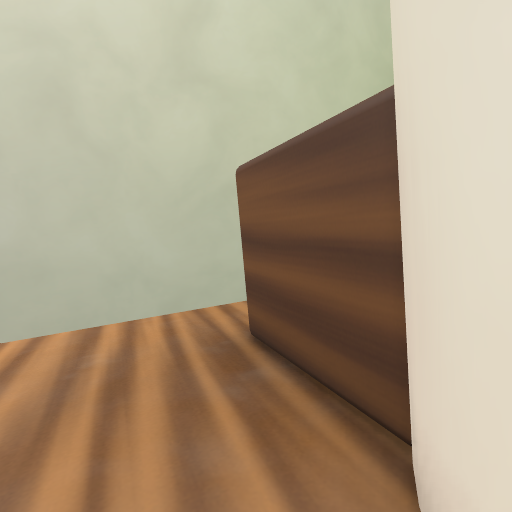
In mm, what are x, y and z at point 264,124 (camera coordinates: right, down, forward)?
(32, -499, 1364)

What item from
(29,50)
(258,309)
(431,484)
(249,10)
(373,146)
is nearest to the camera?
(431,484)

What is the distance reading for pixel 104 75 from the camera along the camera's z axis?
3.769 feet

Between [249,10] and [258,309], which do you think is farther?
[249,10]

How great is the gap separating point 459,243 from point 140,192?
1229 millimetres

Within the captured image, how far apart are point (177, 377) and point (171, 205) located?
1.05 meters

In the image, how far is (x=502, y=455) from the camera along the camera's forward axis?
0.07 metres

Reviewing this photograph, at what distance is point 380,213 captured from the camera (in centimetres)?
15.8

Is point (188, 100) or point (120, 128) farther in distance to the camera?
point (188, 100)

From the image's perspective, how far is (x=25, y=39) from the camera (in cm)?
106.4

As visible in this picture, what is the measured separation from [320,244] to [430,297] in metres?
0.11

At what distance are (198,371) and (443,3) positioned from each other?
0.25 m

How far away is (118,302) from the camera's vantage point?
3.943 ft

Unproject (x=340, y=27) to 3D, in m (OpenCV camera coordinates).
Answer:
(0.345, -0.932, 1.466)

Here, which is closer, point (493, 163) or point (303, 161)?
point (493, 163)

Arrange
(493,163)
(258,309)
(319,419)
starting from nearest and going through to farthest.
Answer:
(493,163), (319,419), (258,309)

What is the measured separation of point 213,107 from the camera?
1287 mm

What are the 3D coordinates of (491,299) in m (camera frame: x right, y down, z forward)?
(0.046, 0.008, 0.070)

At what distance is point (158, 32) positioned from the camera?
1.20 meters

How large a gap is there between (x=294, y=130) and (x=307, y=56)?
298mm

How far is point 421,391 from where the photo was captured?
110mm

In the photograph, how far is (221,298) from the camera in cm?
133.8

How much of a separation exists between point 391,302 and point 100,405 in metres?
0.19
